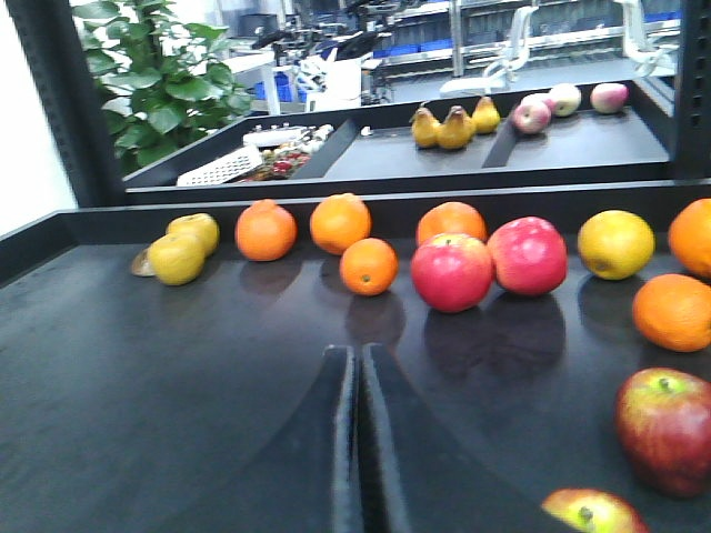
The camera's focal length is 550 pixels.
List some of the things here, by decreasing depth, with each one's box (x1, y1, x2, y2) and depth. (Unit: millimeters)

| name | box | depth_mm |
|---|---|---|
| pink apple | [549, 83, 582, 117] | 1429 |
| yellow pear | [472, 95, 501, 134] | 1419 |
| pink apple | [590, 83, 629, 114] | 1395 |
| yellow pear | [411, 105, 440, 148] | 1365 |
| pink apple | [511, 99, 551, 134] | 1317 |
| yellow pear | [438, 105, 471, 150] | 1305 |
| yellow apple | [167, 213, 220, 258] | 907 |
| orange fruit | [234, 199, 297, 261] | 849 |
| orange fruit | [310, 193, 372, 255] | 822 |
| orange fruit | [417, 201, 488, 245] | 736 |
| orange fruit | [340, 238, 399, 295] | 700 |
| orange fruit | [668, 198, 711, 278] | 634 |
| red apple | [487, 217, 568, 296] | 620 |
| red apple | [411, 233, 493, 313] | 618 |
| orange fruit | [633, 273, 711, 352] | 509 |
| red apple | [615, 368, 711, 497] | 368 |
| red apple | [542, 489, 650, 533] | 307 |

